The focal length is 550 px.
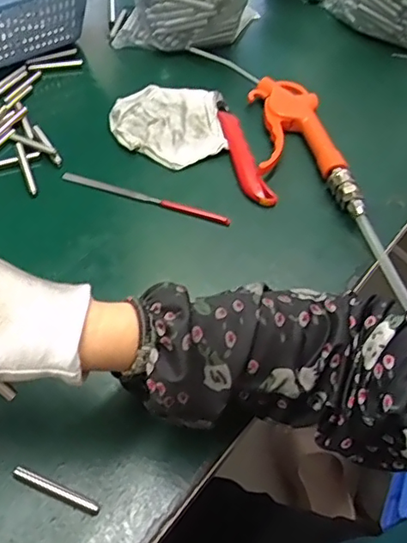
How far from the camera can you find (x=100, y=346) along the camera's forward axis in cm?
28.4

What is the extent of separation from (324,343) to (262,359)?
0.04 meters

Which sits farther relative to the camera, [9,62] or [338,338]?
[9,62]

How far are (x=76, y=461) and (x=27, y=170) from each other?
265 mm

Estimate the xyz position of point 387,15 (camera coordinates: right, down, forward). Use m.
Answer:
(0.212, -0.295, 0.631)

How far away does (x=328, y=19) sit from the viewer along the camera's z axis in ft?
2.27

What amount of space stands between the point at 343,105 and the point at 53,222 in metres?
0.45

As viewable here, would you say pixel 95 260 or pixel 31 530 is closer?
pixel 31 530

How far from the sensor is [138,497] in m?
0.35

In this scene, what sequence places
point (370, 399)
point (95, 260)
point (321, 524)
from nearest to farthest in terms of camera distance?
1. point (370, 399)
2. point (95, 260)
3. point (321, 524)

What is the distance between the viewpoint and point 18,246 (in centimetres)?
45.5

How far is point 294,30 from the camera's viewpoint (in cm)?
70.5

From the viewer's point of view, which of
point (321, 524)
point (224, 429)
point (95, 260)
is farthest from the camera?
point (321, 524)

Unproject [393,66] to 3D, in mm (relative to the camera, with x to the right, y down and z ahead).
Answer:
(233, -252, 676)

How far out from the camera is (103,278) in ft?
1.45

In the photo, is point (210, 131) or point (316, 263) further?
point (210, 131)

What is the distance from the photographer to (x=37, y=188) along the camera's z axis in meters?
0.49

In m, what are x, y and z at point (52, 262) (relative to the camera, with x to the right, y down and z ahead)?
(-0.124, -0.008, 0.449)

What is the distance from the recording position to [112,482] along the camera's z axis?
1.174 ft

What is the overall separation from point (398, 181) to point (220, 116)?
33.9 cm

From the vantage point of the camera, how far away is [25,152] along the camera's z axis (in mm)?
517

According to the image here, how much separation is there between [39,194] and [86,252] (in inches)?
3.21

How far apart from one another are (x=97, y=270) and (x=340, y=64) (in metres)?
0.45
